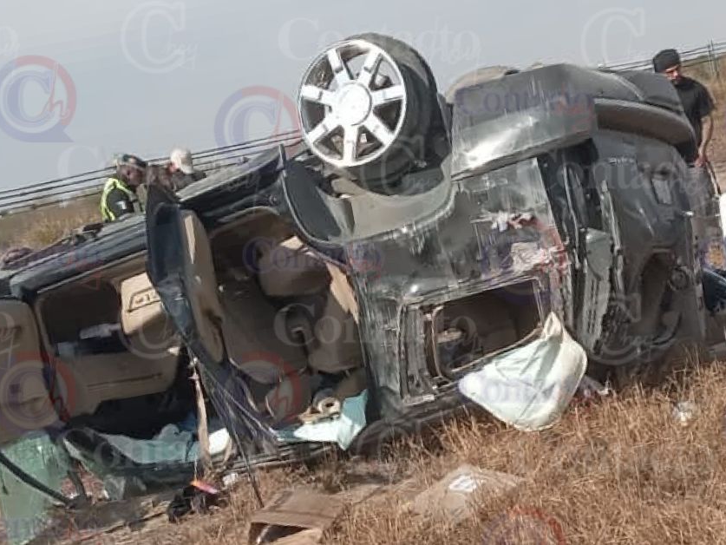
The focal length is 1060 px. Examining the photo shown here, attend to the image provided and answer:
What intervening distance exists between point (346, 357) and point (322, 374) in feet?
0.85

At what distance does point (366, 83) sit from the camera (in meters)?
4.51

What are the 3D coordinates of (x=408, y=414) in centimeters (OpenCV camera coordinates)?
(19, 58, 435)

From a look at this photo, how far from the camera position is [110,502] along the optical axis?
16.6 feet

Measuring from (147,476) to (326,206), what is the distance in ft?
5.07

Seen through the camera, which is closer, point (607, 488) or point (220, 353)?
point (607, 488)

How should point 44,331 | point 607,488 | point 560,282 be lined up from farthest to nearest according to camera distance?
point 44,331, point 560,282, point 607,488

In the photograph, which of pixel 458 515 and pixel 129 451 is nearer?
pixel 458 515

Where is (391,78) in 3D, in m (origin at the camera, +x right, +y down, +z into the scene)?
(0.12, -0.81, 4.43)

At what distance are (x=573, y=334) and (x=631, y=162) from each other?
2.73ft

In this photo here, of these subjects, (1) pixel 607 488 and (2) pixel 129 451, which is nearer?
(1) pixel 607 488

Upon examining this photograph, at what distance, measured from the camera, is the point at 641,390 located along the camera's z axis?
173 inches

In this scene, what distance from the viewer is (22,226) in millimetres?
14811

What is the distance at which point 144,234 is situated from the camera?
4.61 metres

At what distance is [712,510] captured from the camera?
3.16 metres

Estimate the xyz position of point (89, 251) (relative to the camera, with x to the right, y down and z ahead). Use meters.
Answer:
(-1.23, -0.10, 4.72)

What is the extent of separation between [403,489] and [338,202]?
1.26m

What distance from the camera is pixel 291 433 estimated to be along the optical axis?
4516 mm

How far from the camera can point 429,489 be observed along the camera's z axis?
393cm

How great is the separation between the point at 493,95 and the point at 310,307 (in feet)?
4.51

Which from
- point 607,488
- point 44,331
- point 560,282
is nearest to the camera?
point 607,488

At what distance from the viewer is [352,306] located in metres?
4.60

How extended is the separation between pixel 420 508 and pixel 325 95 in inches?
74.5
